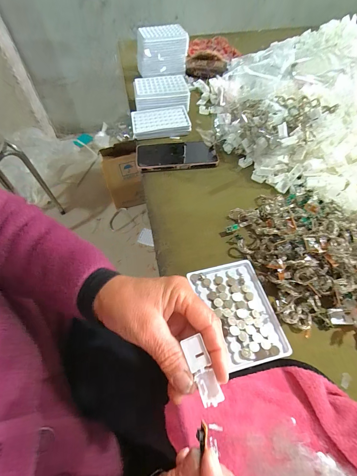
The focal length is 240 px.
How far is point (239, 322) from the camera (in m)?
0.308
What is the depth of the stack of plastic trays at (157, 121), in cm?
57.5
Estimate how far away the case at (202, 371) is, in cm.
21.3
